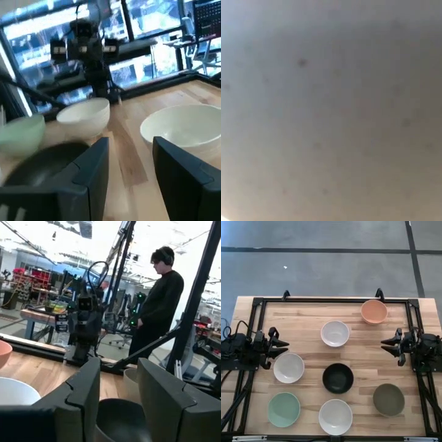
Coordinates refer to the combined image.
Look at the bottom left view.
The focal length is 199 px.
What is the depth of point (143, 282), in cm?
492.4
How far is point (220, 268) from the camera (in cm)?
441.5
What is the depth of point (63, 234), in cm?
495.8
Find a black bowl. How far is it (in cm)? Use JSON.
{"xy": [120, 417], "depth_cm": 42.5}
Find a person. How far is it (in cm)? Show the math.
Pixel: (161, 301)
Endpoints: (145, 300), (176, 307)
Apparent size = sqrt((176 - 145)^2 + (307 - 300)^2) = 32 px
True size ≈ 26.1 cm
Distance = focal length * true size / apparent size = 199 * 26.1 / 32 = 162.3 cm
